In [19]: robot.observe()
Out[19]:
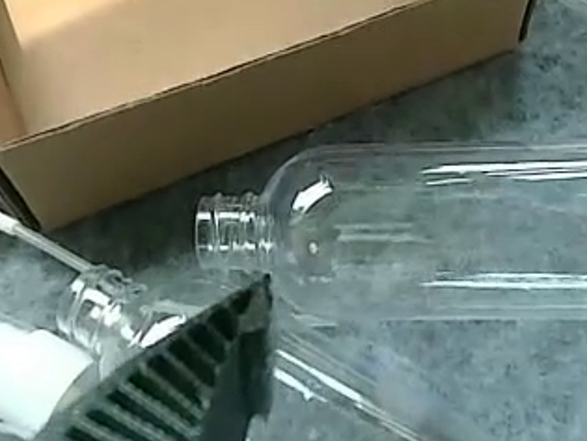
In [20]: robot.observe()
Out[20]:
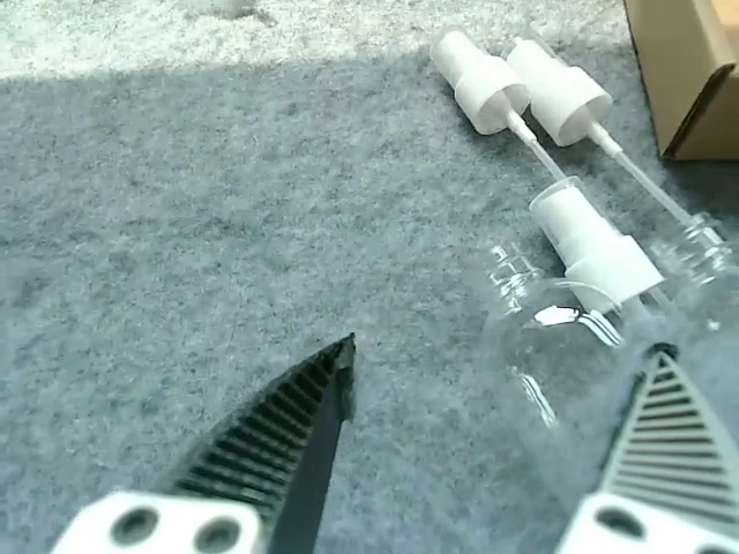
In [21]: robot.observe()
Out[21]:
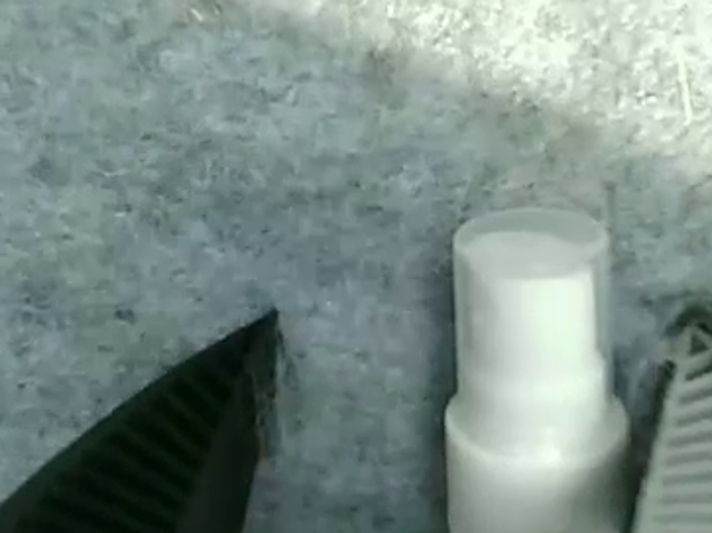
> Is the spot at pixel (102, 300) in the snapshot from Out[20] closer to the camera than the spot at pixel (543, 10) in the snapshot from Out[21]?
no
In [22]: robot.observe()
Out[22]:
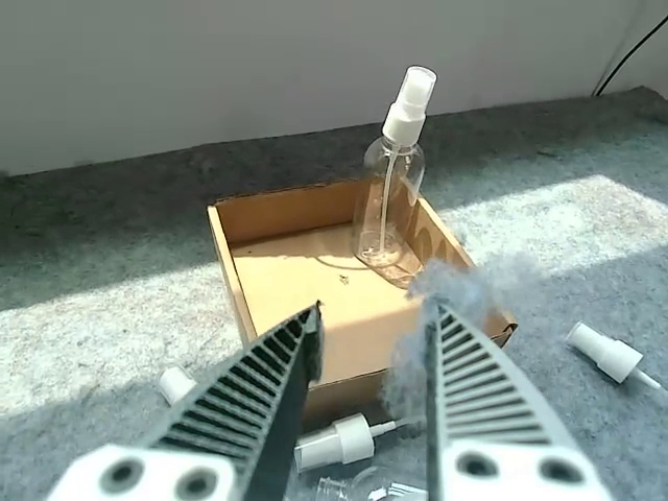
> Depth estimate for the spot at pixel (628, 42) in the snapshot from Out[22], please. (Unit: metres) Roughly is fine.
approx. 0.57 m
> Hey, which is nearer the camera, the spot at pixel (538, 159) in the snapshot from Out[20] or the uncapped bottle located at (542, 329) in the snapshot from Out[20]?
the uncapped bottle located at (542, 329) in the snapshot from Out[20]
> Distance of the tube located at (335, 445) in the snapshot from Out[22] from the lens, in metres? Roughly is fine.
approx. 0.24 m
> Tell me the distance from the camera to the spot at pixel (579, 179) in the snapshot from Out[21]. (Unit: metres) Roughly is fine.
approx. 0.10 m
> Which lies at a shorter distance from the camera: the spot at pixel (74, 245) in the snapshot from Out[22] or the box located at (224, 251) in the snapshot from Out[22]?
the box located at (224, 251) in the snapshot from Out[22]
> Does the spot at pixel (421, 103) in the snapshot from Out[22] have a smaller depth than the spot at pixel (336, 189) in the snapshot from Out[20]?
no
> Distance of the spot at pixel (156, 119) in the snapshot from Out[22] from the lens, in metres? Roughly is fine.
approx. 0.41 m
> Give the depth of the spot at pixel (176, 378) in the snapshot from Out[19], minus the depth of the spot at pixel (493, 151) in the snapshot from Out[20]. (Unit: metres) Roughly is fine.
-0.09 m
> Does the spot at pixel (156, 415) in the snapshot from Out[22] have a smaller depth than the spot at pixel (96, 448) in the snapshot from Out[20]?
no
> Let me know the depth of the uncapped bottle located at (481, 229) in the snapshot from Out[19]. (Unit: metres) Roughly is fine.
approx. 0.22 m
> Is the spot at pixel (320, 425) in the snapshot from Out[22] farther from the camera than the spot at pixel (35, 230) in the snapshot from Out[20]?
yes
